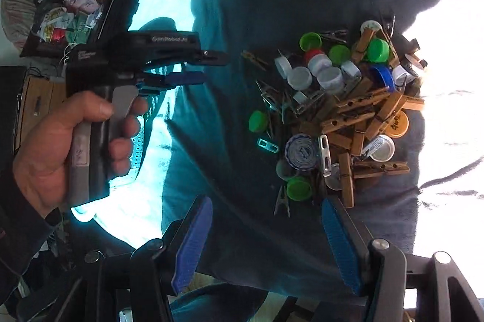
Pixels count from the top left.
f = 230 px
Question: On which side should I place a label so it stays clear of the wooden clothespin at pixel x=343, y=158, right or left?
Answer: left

Question: Which way should the wooden clothespin slide to get closer to the centre of the photo, right or left?
Answer: left

